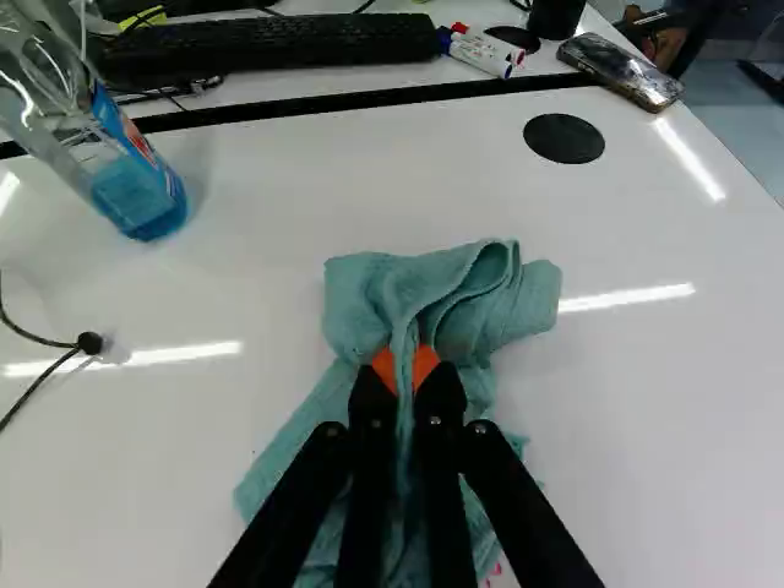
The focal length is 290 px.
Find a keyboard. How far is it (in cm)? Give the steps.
Position in the image: (271, 42)
Opposite edges: (94, 62), (438, 30)
Apparent size = √((438 − 94)² + (62 − 30)²) = 345 px
Actual size ≈ 45.6 cm
Depth = focal length × actual size / apparent size = 290 × 45.6 / 345 = 38.3 cm
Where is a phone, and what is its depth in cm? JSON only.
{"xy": [624, 67], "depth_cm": 37.6}
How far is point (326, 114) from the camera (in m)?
0.36
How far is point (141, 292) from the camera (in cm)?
24.6
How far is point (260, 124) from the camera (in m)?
0.35
